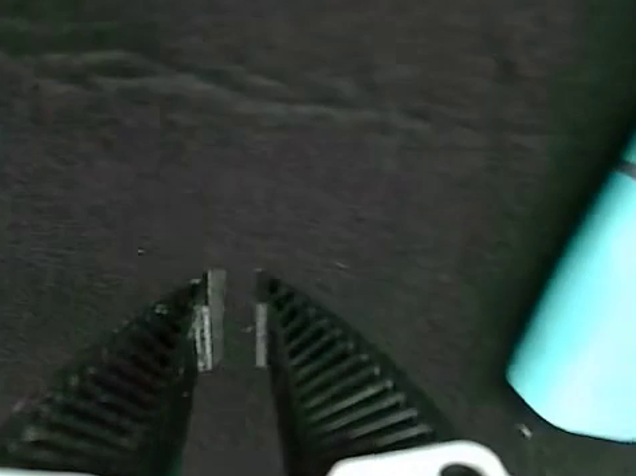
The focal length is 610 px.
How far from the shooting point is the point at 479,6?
14.8 cm

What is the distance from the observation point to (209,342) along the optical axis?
0.13m

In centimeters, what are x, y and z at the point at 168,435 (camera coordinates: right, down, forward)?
(-2.4, 3.2, 9.9)

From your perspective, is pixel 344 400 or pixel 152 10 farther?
pixel 152 10

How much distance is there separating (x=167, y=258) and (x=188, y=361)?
0.07m

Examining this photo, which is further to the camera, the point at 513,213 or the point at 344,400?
the point at 513,213

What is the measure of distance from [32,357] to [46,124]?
7.9 centimetres

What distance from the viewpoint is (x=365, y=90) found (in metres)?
0.16

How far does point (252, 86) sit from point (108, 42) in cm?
3.7

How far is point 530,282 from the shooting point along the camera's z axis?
18.9 centimetres

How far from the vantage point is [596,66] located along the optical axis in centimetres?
15.6

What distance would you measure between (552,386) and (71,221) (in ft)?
0.49

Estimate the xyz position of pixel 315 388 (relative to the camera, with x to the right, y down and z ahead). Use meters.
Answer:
(0.000, 0.024, 0.099)

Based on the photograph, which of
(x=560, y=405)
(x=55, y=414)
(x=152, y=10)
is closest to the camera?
(x=55, y=414)

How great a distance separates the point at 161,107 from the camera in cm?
15.3

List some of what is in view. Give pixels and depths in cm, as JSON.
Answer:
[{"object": "blue bottle", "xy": [631, 322], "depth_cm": 17.7}]

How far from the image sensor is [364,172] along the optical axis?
16.7cm

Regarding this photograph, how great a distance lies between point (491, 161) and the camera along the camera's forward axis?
0.17m
